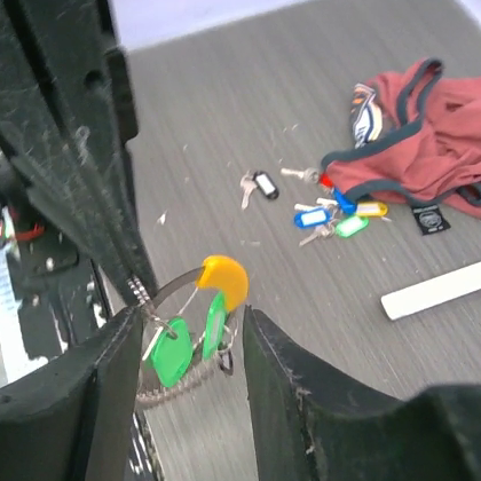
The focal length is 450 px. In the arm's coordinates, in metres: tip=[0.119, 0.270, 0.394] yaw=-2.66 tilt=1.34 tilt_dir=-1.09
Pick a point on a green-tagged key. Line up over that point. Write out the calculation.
Green-tagged key: pixel (172, 355)
Spot straight below the gripper: (194, 362)
Offset right in the picture: about -0.010 m
Offset up in the picture: about 0.001 m
Picture right, in the arm's axes = (cos(yaw), sin(yaw)) = (cos(-2.66), sin(-2.66)) = (-0.886, -0.463)
Picture up, in the arm's axes = (-sin(yaw), cos(yaw)) = (0.463, -0.886)
Move = offset right * picture right + offset up * picture up = -0.010 * (-0.886, -0.463) + 0.001 * (0.463, -0.886) = (0.009, 0.004) m
New position = tip + move = (0.119, 0.270) + (0.009, 0.004) = (0.128, 0.274) m
Distance to move = sqrt(0.009^2 + 0.004^2) = 0.010 m
Lined up already (within 0.02 m)? 0.010 < 0.02, so yes
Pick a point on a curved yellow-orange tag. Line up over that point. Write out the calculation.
Curved yellow-orange tag: pixel (222, 275)
Spot straight below the gripper: (194, 362)
Offset right in the picture: about 0.014 m
Offset up in the picture: about 0.039 m
Picture right, in the arm's axes = (cos(yaw), sin(yaw)) = (cos(-2.66), sin(-2.66)) = (-0.886, -0.463)
Picture up, in the arm's axes = (-sin(yaw), cos(yaw)) = (0.463, -0.886)
Move = offset right * picture right + offset up * picture up = 0.014 * (-0.886, -0.463) + 0.039 * (0.463, -0.886) = (0.006, -0.041) m
New position = tip + move = (0.119, 0.270) + (0.006, -0.041) = (0.125, 0.229) m
Distance to move = sqrt(0.006^2 + (-0.041)^2) = 0.041 m
Lined up already (within 0.02 m)? 0.041 >= 0.02, so no
